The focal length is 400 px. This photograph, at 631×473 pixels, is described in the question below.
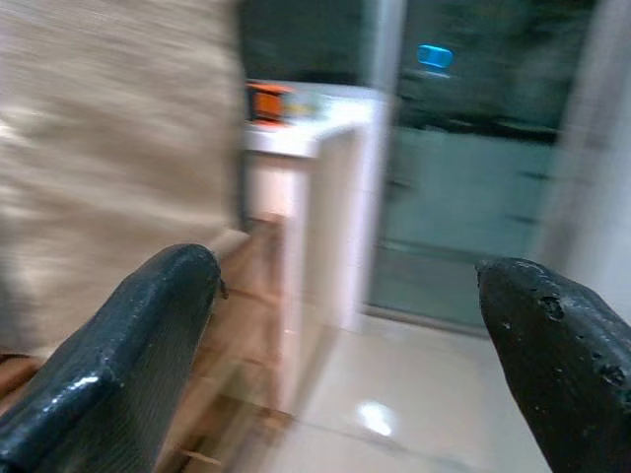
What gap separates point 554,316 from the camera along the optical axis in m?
0.071

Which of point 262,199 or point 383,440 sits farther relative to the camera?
point 383,440

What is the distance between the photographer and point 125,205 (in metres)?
0.383

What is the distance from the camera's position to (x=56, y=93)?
306mm

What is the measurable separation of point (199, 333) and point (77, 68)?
0.318 metres

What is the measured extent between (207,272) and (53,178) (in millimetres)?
291

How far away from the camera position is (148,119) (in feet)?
1.289

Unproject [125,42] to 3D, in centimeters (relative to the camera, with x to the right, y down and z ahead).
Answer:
(-16.9, -16.8, 35.5)

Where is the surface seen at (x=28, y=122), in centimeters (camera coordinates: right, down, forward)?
(-21.1, -8.0, 29.3)

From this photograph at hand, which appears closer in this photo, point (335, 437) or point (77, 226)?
point (77, 226)

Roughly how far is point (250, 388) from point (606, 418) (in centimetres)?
84.7

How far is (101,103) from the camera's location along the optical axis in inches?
13.41

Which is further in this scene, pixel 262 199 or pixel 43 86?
pixel 262 199

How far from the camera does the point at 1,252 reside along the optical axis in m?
0.312

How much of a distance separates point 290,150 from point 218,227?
10.79 inches

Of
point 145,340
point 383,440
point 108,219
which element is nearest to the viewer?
point 145,340

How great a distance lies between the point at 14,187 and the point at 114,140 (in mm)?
92

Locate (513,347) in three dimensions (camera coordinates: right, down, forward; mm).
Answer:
(41, 24, 83)

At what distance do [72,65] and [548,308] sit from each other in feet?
1.200

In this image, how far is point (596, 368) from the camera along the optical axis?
61 millimetres

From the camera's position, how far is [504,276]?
3.36 inches

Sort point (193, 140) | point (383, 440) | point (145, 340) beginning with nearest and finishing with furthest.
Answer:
point (145, 340) → point (193, 140) → point (383, 440)

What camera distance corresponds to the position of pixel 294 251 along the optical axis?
0.836 m
